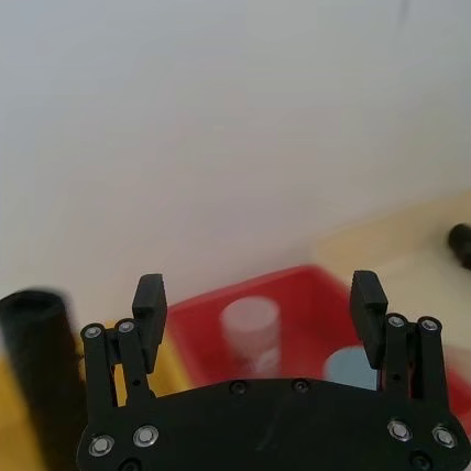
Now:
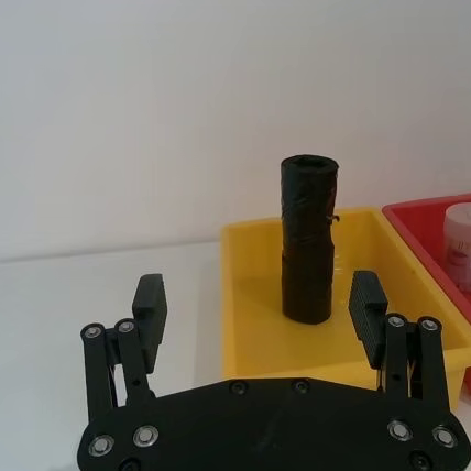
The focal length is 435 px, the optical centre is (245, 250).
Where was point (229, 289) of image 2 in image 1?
out of view
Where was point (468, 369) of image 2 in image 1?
out of view
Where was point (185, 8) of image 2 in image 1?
out of view
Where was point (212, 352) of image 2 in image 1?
out of view
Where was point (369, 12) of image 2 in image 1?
[117, 88]
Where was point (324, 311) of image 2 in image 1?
hidden
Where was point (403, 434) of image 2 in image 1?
on the gripper
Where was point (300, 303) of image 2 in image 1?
[56, 460]
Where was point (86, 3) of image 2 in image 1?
out of view
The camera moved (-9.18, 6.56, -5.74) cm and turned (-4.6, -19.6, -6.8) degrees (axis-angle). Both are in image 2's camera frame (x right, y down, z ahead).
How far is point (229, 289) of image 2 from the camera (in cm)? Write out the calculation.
In image 1: out of view, so can't triangulate
Estimated depth ≈ 39.7 cm
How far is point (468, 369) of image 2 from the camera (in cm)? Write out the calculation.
In image 1: out of view, so can't triangulate
Estimated depth ≈ 33.8 cm
